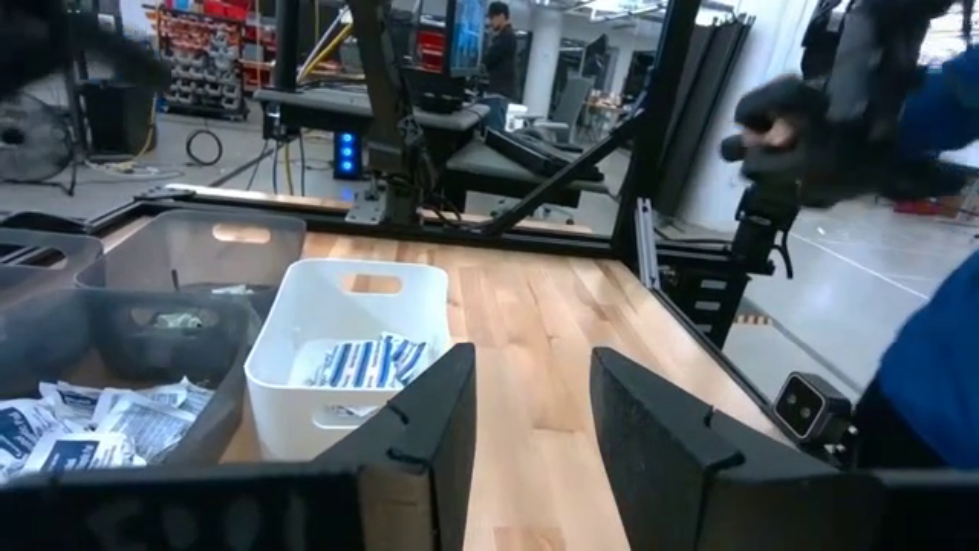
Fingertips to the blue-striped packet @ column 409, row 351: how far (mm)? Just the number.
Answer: 328
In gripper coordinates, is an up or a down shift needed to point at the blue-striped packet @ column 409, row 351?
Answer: down
